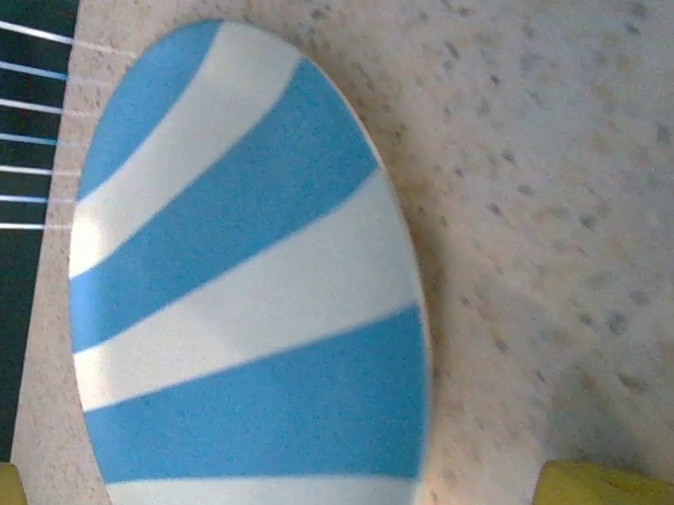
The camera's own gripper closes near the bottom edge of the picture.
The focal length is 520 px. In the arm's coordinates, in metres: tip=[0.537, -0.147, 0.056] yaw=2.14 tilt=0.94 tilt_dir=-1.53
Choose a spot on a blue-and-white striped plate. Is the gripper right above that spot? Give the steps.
Blue-and-white striped plate: at (249, 324)
Going straight down, the gripper lands at: (397, 447)
Offset right in the picture: about -0.056 m
Offset up in the picture: about 0.023 m
Picture right, in the arm's axes = (cos(yaw), sin(yaw)) = (cos(2.14), sin(2.14)) = (-0.539, 0.842)
Picture up, in the arm's axes = (-sin(yaw), cos(yaw)) = (-0.842, -0.539)
Move = offset right * picture right + offset up * picture up = -0.056 * (-0.539, 0.842) + 0.023 * (-0.842, -0.539) = (0.011, -0.060) m
Target = tip + move = (0.537, -0.147) + (0.011, -0.060) = (0.548, -0.207) m
Distance to move = sqrt(0.011^2 + (-0.060)^2) = 0.061 m
Lined up (within 0.02 m)? 0.061 >= 0.02, so no
